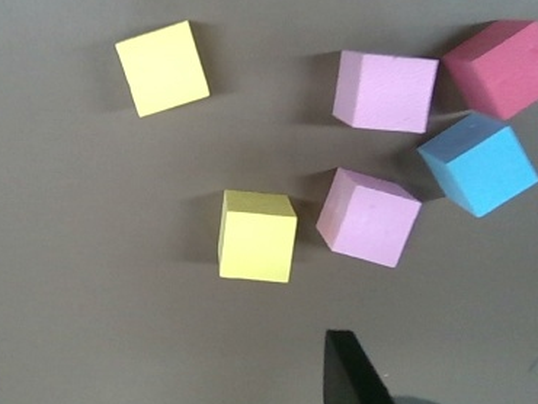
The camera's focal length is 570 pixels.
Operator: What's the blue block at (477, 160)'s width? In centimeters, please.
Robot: about 7.3 cm
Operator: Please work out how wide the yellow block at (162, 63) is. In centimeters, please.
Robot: about 6.0 cm
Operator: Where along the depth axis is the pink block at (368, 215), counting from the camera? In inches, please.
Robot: about 19.1 in
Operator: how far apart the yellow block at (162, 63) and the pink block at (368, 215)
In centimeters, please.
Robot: about 21.9 cm
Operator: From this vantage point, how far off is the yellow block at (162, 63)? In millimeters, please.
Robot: about 452 mm
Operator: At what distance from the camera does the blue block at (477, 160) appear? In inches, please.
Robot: about 18.6 in
